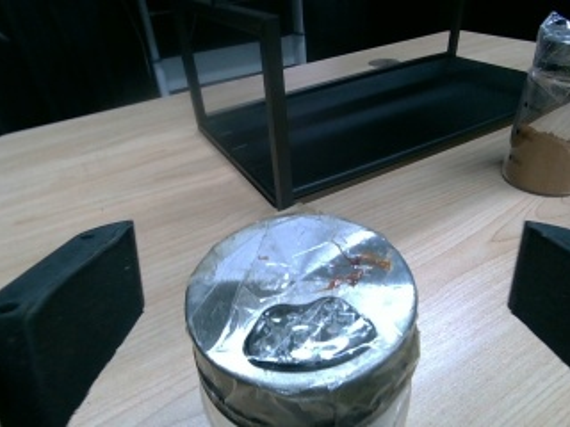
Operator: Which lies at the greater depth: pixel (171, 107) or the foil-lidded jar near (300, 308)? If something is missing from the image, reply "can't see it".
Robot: Pixel (171, 107).
